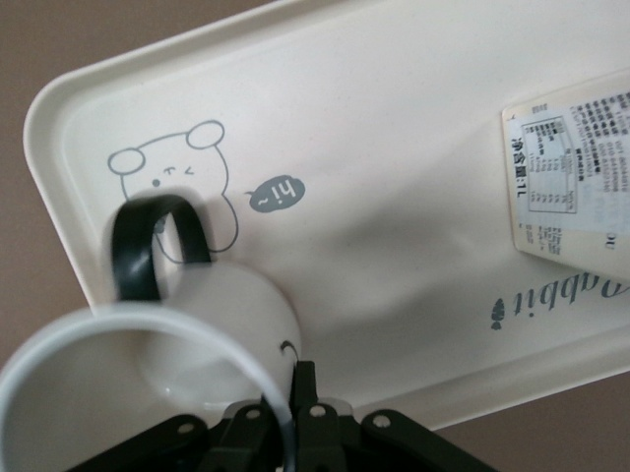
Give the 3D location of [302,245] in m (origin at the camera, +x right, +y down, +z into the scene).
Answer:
(-0.008, 0.003, 0.193)

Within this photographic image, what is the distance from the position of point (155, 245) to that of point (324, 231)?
0.085 m

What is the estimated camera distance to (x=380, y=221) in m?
0.192

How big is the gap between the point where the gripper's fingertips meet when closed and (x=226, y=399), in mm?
45

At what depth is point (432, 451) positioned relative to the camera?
0.317ft

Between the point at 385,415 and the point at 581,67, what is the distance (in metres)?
0.184

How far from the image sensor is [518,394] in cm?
20.2

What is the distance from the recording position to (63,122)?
0.180 meters

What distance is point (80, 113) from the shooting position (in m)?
0.181

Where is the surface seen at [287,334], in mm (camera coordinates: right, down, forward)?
(-13, 41, 164)

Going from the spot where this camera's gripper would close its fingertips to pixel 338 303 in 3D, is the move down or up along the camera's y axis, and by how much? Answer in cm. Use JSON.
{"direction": "up", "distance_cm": 2.9}

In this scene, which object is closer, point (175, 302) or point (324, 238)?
point (175, 302)

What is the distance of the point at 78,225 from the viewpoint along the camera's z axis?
18.7cm

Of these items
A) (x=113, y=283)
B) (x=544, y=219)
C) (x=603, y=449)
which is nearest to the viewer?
(x=113, y=283)

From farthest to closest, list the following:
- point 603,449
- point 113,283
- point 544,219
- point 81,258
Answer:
1. point 603,449
2. point 81,258
3. point 544,219
4. point 113,283

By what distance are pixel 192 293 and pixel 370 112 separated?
117 mm

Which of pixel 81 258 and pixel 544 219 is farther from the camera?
pixel 81 258

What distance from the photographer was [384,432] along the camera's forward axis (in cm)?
10.5

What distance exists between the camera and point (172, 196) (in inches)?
5.55

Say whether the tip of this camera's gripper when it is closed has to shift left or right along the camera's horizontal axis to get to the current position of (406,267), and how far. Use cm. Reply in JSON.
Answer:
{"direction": "right", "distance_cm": 5.5}

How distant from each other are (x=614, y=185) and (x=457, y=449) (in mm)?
106

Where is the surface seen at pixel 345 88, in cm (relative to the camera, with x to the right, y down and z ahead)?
(1.3, -7.2, 18.1)

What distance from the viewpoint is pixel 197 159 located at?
185 millimetres

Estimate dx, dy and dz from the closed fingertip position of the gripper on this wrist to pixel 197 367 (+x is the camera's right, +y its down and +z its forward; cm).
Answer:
(-4.8, -0.1, 2.0)

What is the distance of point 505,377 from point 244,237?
158mm

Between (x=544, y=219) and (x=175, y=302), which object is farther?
(x=544, y=219)

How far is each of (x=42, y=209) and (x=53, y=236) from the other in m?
0.014
